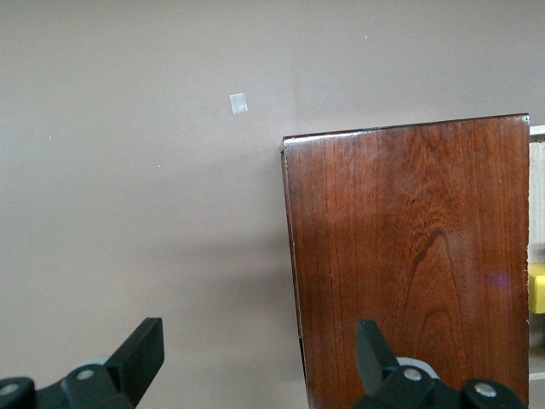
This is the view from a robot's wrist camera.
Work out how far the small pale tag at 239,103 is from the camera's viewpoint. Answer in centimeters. It's about 53.0 centimeters away.
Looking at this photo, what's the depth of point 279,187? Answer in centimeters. 54.9 centimeters, roughly.
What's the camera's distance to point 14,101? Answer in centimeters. 52.4 centimeters, roughly.
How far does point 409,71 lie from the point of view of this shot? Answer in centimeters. Depth: 52.8 centimeters.
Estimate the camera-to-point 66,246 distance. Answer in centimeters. Maybe 55.9 centimeters.
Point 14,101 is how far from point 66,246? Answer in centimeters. Roughly 24.6 centimeters.
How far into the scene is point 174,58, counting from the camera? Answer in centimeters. Point 174,58 sits about 51.9 centimeters away.
